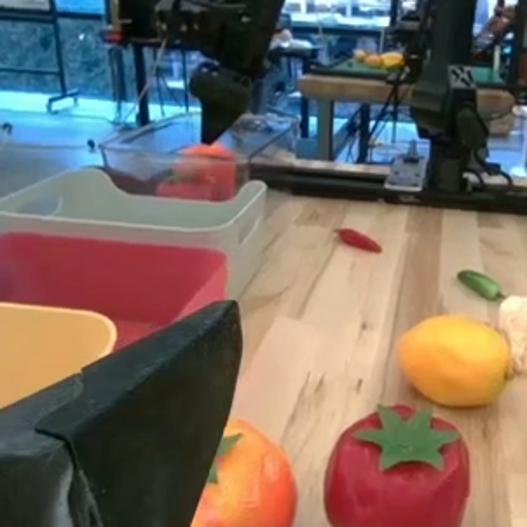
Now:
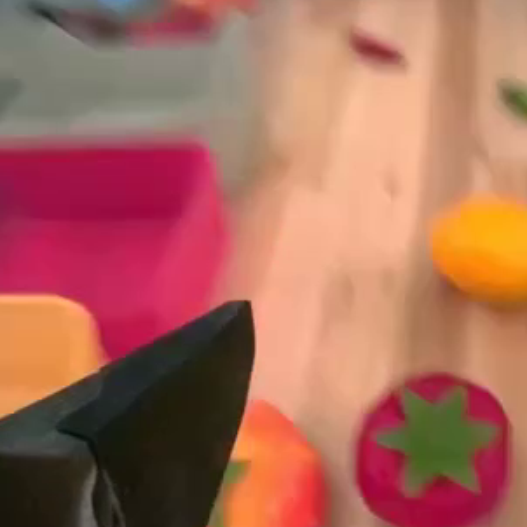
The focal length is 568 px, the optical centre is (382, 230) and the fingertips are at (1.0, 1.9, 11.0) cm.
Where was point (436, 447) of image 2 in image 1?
[407, 445]
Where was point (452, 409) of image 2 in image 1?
[420, 423]
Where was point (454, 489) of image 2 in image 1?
[425, 468]
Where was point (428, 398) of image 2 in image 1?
[400, 414]
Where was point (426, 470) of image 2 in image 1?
[399, 456]
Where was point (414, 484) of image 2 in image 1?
[388, 466]
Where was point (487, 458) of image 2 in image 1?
[451, 453]
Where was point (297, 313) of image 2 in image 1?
[275, 398]
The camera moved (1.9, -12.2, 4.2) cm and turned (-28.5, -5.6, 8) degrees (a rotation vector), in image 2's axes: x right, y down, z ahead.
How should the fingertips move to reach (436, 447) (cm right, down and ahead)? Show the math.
Match in image 1: (407, 445)
Lens distortion: small
Without the rotation = (407, 445) rotated by (28.5, 5.6, -8) degrees = (470, 145)
Parallax in y = 145 − 447 = -302 px
Pixels from centre = 145 − 230 = -85 px
Depth = (focal length × move down − pixels from centre × move ahead) / parallax = (568 × (-12.2) − (-85) × 4.2) / (-302) = (-6929.6 − (-357)) / (-302) = -6572.6 / (-302) = 21.8 cm
Right of the camera = (x − centre x) × depth / focal length = (436 − 382) × 21.8 / 568 = 2.1 cm
Down from the camera = (y − centre y) × depth / focal length = (447 − 230) × 21.8 / 568 = 8.3 cm
From the fingertips = (right, down, depth) − fingertips = (2.1, 8.3, 21.8) − (1.0, 1.9, 11.0) = (1.1, 6.4, 10.8) cm
Between the fingers? no
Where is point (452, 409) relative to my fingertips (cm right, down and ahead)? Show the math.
Match in image 1: (420, 423)
Lens distortion: small
Without the rotation = (420, 423) rotated by (28.5, 5.6, -8) degrees = (481, 123)
Parallax in y = 123 − 409 = -286 px
Pixels from centre = 123 − 230 = -107 px
Depth = (focal length × move down − pixels from centre × move ahead) / parallax = (568 × (-12.2) − (-107) × 4.2) / (-286) = (-6929.6 − (-449.4)) / (-286) = -6480.2 / (-286) = 22.7 cm
Right of the camera = (x − centre x) × depth / focal length = (452 − 382) × 22.7 / 568 = 2.8 cm
Down from the camera = (y − centre y) × depth / focal length = (409 − 230) × 22.7 / 568 = 7.2 cm
From the fingertips = (right, down, depth) − fingertips = (2.8, 7.2, 22.7) − (1.0, 1.9, 11.0) = (1.8, 5.3, 11.7) cm
Between the fingers? no
